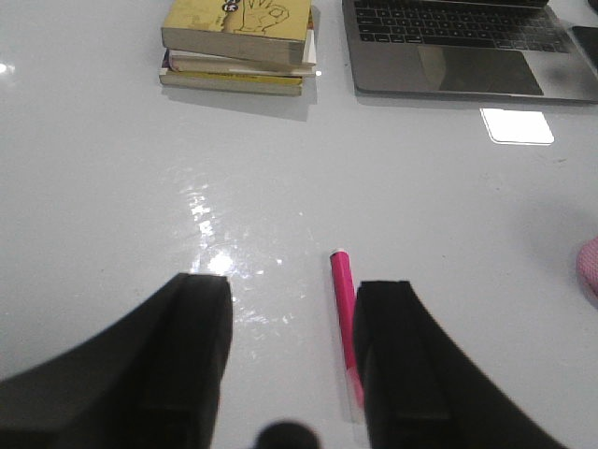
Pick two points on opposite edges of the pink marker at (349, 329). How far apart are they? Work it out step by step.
Real size ≈ 11.7 cm
Edge pixels: (339, 251), (360, 408)
Size in pixels = √((360 - 339)² + (408 - 251)²) = 158 px
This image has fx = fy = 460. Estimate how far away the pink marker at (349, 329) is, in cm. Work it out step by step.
Distance = focal length × real size / size in pixels = 460 × 11.7 / 158 = 34.1 cm
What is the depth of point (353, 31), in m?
0.580
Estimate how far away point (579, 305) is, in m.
0.383
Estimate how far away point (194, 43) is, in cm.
47.0
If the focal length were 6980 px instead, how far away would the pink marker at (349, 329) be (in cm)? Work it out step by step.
Distance = focal length × real size / size in pixels = 6980 × 11.7 / 158 = 516.9 cm
